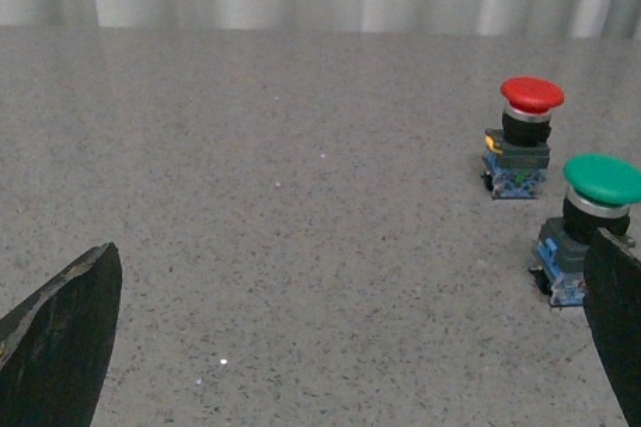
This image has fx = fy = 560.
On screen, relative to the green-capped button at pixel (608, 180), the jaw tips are lower.
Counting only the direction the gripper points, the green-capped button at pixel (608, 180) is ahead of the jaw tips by 14.8 cm.
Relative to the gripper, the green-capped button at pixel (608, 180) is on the right.
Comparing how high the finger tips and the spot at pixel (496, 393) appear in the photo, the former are higher.
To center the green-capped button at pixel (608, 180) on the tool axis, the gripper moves 14.7 cm to the right and 8.5 cm down.
